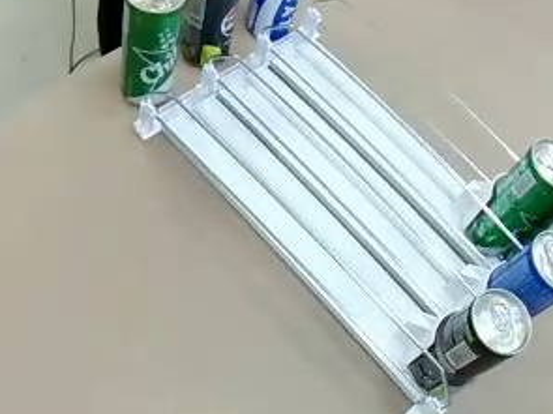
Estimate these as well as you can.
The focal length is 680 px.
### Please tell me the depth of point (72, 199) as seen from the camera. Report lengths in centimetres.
58.4 centimeters.

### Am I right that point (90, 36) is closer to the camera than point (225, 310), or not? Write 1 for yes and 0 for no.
0

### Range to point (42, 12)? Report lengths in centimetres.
185.7 centimeters.

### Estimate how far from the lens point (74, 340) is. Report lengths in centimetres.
52.3 centimeters.

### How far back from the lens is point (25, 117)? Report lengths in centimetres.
61.6 centimeters.

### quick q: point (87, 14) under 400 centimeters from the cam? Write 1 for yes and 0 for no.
1

